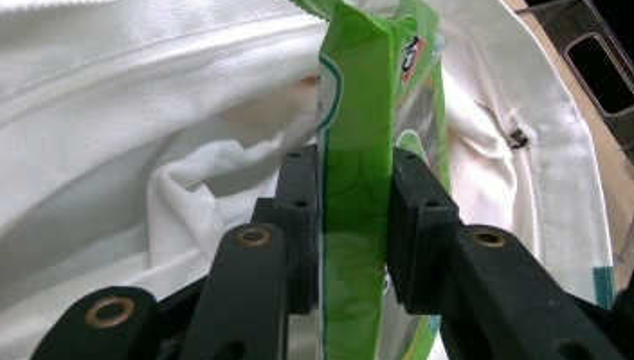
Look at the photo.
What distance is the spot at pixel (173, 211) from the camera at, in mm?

147

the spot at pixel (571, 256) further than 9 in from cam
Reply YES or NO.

NO

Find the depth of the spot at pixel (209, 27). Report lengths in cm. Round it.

13

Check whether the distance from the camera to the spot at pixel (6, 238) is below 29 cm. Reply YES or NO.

YES

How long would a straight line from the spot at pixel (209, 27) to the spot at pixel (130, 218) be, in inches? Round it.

3

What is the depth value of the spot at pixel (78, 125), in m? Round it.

0.11

